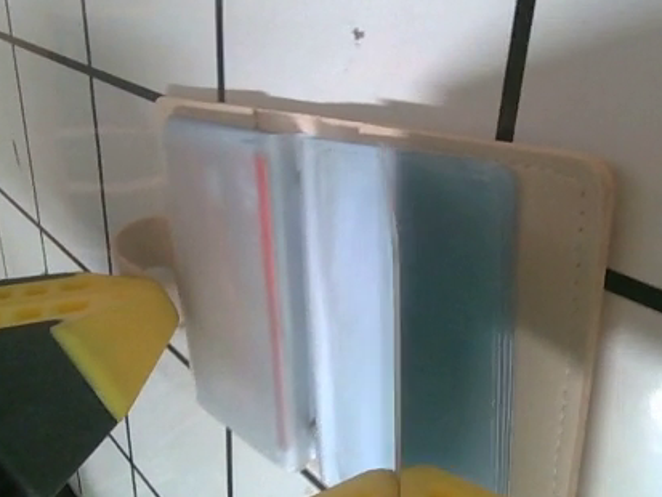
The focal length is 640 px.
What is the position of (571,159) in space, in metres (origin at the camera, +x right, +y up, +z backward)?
(0.039, 0.015, -0.101)

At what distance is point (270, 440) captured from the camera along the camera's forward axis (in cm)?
18.7

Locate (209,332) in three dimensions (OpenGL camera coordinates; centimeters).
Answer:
(-3.9, -2.7, -20.7)

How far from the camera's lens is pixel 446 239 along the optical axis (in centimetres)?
12.1

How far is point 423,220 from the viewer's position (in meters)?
0.125

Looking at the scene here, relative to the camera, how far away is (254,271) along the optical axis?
6.92 inches

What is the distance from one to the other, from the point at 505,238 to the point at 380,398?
0.179ft

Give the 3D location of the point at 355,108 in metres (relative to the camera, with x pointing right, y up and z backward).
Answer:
(0.006, 0.031, -0.143)

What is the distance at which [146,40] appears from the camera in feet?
0.708

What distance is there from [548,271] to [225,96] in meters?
0.113

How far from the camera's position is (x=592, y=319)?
106mm

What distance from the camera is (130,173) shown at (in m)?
0.252

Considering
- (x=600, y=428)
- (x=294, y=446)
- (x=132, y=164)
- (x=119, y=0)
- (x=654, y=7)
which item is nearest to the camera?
(x=654, y=7)

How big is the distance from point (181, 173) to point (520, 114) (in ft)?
0.377

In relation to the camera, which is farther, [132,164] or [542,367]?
[132,164]

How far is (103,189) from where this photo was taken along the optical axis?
279 mm

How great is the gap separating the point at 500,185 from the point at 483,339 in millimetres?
30

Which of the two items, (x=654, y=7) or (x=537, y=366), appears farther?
(x=537, y=366)

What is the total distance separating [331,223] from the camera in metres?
0.148

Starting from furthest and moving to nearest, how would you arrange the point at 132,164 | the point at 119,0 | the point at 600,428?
the point at 132,164 > the point at 119,0 > the point at 600,428

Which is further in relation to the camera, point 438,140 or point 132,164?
point 132,164

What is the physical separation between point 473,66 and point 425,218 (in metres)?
0.030

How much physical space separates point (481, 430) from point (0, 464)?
0.135 m
